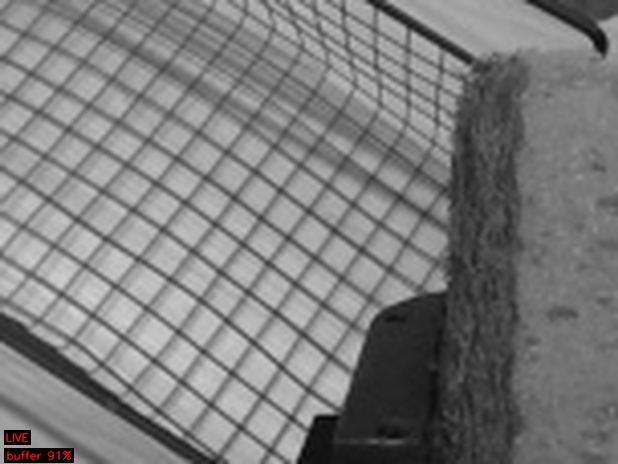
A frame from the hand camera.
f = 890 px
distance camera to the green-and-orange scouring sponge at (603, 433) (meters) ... 0.068
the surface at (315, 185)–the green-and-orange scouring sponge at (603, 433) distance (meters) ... 0.271
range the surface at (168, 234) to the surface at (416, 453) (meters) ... 0.261
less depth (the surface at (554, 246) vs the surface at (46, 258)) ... surface at (554, 246)
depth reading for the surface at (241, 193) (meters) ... 0.335
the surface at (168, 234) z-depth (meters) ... 0.330
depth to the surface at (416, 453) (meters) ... 0.076
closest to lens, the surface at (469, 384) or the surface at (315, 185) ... surface at (469, 384)
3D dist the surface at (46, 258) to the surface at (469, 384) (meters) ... 0.273
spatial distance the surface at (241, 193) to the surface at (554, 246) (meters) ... 0.265
